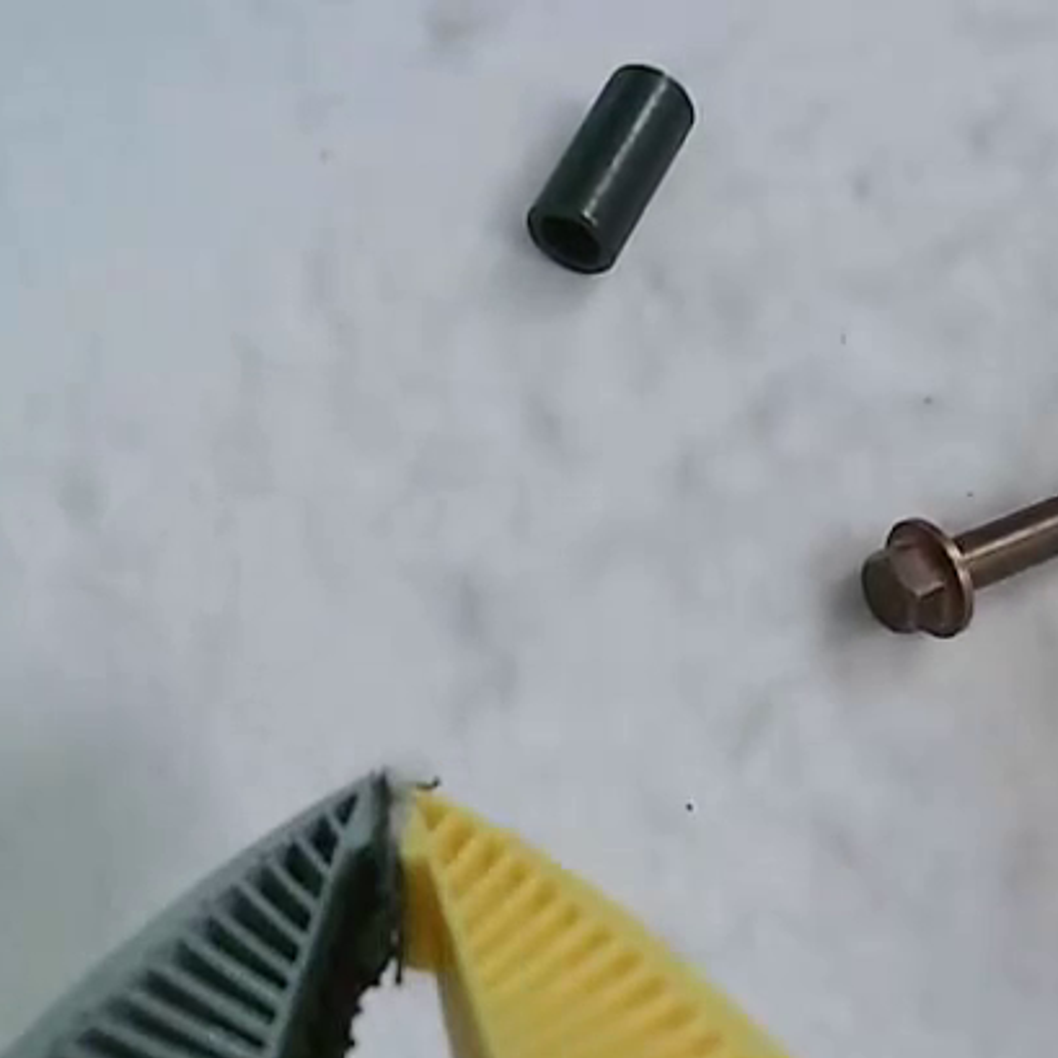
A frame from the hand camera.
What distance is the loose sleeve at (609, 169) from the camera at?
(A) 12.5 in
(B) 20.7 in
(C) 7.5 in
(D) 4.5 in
(C)
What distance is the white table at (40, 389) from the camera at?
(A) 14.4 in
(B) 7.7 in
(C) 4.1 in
(B)
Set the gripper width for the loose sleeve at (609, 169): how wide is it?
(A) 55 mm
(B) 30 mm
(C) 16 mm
(C)
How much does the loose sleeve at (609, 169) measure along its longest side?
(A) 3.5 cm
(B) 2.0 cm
(A)
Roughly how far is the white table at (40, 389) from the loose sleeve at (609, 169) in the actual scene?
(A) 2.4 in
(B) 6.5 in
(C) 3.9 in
(C)
